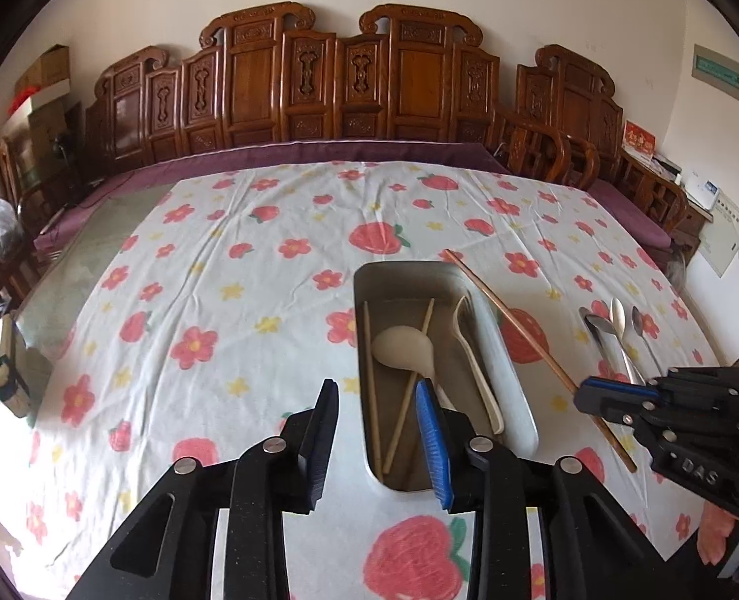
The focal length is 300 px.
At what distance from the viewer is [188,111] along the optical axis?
988 millimetres

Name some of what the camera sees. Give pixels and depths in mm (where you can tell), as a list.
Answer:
- slim white spoon (472,357): 265 mm
- white ladle spoon (403,347): 261 mm
- brown chopstick (517,322)
- metal tray (508,371): 217 mm

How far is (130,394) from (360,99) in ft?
4.081

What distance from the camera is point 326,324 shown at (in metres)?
0.307

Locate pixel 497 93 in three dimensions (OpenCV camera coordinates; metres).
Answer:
(0.556, -0.922, 1.024)

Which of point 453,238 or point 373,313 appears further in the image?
point 453,238

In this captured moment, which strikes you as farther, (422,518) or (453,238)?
(453,238)

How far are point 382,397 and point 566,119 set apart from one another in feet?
5.150

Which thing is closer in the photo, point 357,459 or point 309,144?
point 357,459

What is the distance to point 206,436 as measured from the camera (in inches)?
8.44

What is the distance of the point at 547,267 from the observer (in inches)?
15.56

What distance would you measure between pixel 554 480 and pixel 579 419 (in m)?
0.243

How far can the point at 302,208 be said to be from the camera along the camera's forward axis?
474 mm

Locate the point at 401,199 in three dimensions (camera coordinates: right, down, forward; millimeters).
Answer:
(55, -175, 505)

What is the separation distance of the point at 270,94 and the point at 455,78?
77.5 cm

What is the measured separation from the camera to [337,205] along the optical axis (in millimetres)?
478

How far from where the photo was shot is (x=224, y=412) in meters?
0.232

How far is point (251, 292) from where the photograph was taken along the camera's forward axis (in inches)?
13.22
